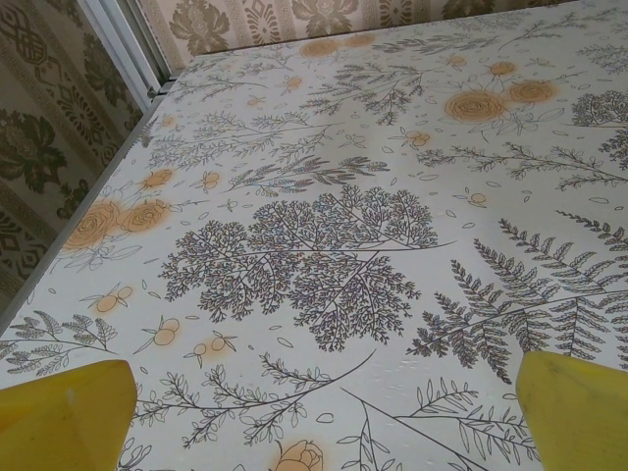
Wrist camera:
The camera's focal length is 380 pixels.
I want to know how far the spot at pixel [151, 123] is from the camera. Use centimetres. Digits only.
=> 34.5
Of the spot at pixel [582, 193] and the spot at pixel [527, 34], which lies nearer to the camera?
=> spot at pixel [582, 193]
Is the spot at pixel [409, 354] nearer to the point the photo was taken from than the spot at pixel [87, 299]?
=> Yes.
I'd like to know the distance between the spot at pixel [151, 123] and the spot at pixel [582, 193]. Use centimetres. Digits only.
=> 33.5
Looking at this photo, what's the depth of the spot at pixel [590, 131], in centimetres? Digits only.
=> 23.3
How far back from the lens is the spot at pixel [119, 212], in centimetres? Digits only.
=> 26.7
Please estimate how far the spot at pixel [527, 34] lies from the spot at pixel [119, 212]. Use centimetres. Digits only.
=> 35.9
